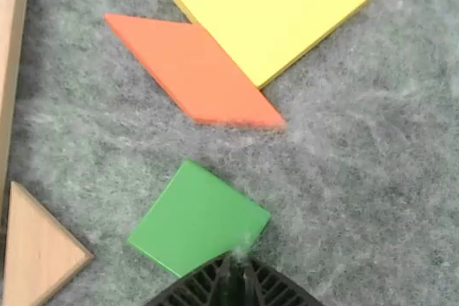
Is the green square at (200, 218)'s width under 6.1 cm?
yes

